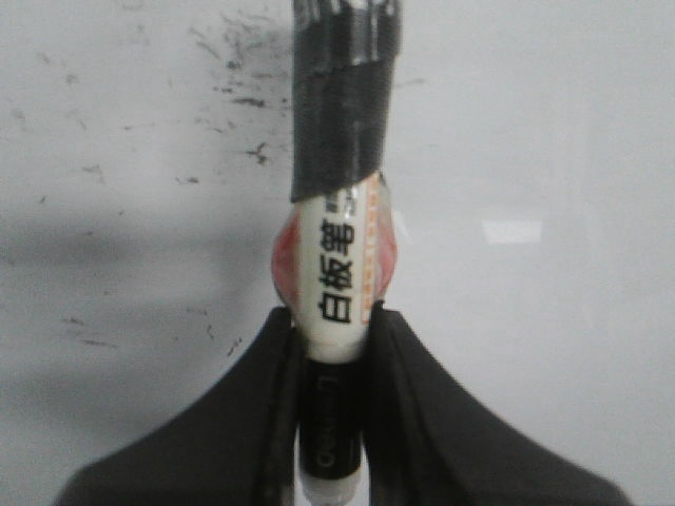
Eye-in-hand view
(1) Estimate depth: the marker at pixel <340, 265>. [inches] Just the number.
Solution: 4.0
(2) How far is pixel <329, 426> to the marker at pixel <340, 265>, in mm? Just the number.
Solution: 38
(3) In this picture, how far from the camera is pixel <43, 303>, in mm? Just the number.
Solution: 194
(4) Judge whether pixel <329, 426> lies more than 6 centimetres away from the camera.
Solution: yes
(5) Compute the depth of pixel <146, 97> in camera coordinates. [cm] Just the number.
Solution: 14.8
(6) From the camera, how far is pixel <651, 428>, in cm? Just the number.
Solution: 26.4
